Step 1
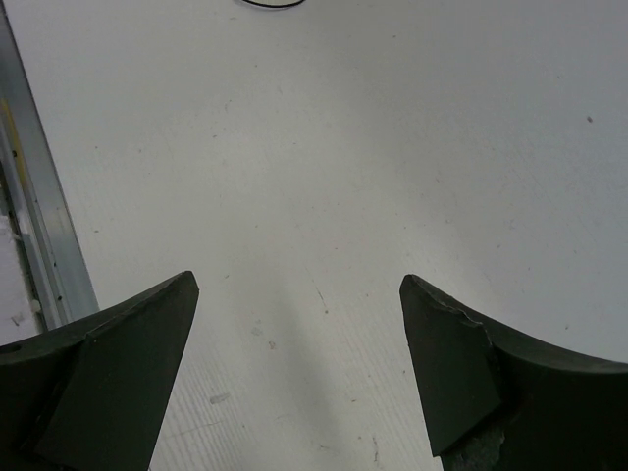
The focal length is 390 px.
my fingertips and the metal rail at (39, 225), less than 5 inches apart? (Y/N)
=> N
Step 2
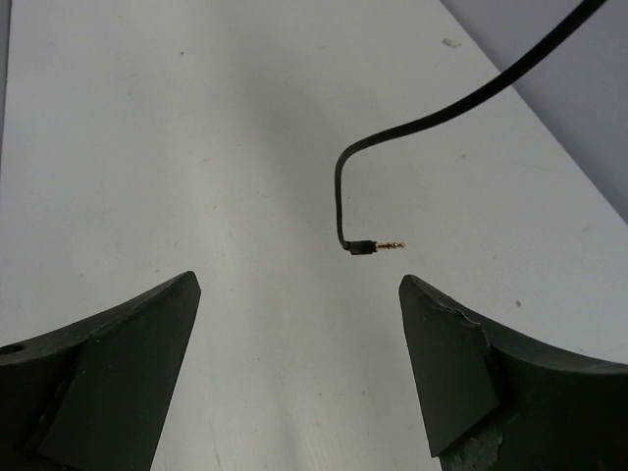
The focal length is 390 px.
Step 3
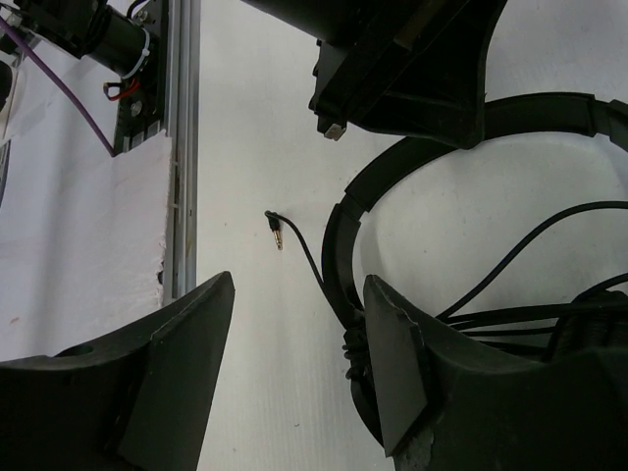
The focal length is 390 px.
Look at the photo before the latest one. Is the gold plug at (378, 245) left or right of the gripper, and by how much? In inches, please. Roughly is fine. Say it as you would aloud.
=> right three inches
